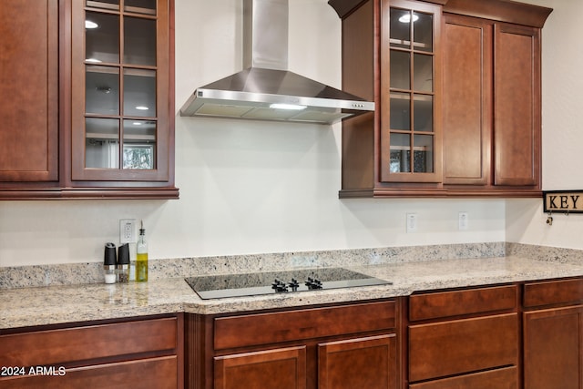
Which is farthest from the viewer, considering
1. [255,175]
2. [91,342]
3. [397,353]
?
[255,175]

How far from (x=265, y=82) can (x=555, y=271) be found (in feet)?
6.30

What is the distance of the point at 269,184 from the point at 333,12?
111 cm

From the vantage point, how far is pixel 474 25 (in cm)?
278

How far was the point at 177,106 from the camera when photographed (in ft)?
7.98

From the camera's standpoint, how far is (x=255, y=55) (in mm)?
2391

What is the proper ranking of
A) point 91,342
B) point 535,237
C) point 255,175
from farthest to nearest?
point 535,237
point 255,175
point 91,342

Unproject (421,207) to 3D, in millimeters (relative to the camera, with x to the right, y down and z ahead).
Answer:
(849, 83, 2979)

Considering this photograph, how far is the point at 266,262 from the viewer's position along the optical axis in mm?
2588

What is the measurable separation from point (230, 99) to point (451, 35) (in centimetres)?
150

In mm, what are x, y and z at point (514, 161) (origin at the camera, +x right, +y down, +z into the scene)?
(1412, -208, 2887)

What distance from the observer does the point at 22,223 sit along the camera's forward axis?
2.17 m

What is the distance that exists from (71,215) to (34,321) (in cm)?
72

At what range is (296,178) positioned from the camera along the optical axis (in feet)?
8.75

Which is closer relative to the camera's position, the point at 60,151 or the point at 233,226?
the point at 60,151

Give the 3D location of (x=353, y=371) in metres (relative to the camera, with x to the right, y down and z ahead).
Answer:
(0.28, 0.81, 2.08)

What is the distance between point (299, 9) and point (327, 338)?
6.04 ft

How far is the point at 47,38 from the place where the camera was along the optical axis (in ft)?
6.26

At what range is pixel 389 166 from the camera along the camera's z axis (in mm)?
2477

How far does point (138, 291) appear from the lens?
205 cm

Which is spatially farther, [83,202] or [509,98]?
[509,98]

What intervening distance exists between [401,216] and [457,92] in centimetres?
83

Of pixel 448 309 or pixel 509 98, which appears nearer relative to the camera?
pixel 448 309
